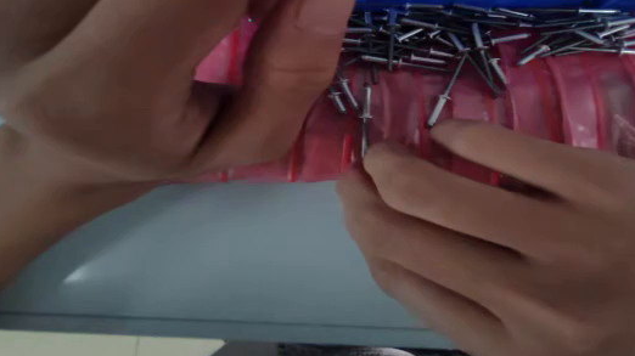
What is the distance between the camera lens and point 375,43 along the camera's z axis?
0.16m

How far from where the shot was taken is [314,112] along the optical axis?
161mm

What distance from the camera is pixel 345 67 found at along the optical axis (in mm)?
162

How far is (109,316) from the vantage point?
8.80 inches

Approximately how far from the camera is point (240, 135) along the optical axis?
0.322ft

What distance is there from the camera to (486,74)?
0.15 meters

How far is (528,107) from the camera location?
0.478 feet
